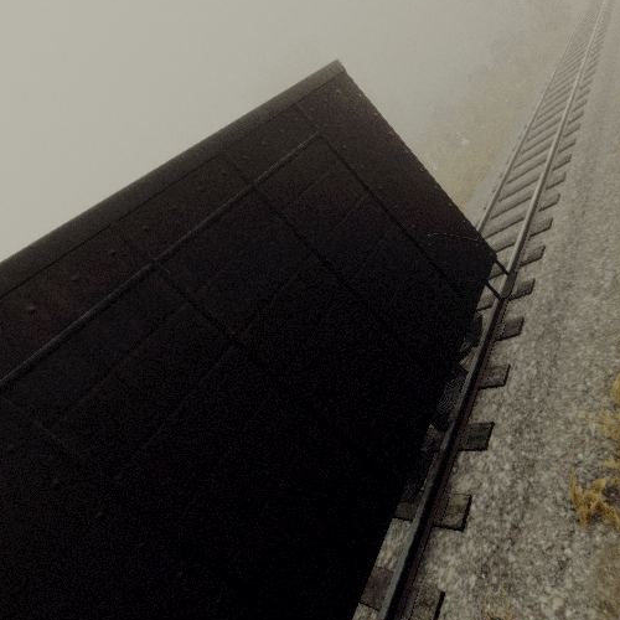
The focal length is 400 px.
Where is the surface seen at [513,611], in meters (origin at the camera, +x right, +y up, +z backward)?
(1.86, -2.73, -3.59)

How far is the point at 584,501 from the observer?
3.62 meters

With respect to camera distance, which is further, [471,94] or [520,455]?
[471,94]

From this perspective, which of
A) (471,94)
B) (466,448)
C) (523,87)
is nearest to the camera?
(466,448)

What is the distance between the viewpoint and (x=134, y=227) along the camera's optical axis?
324cm

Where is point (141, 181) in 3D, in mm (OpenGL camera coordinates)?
(-1388, 1073, -3331)

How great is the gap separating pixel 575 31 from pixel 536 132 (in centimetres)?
1545

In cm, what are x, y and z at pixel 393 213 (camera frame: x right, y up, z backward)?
(106, 122, -493)

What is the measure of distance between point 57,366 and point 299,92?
3.87m

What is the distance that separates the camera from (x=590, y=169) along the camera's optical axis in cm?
864

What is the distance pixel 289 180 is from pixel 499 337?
434 cm

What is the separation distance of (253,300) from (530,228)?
722 cm

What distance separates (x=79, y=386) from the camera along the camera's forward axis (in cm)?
275

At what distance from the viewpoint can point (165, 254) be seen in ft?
10.7

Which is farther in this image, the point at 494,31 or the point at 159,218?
the point at 494,31

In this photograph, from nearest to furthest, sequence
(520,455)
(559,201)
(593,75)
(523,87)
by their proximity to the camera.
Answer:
(520,455), (559,201), (593,75), (523,87)

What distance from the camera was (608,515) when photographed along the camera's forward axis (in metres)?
3.51

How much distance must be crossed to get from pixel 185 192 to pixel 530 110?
1843cm

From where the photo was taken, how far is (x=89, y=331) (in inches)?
113

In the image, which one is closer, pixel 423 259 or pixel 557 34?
pixel 423 259

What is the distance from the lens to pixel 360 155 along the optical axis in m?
4.99

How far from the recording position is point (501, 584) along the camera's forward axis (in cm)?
380
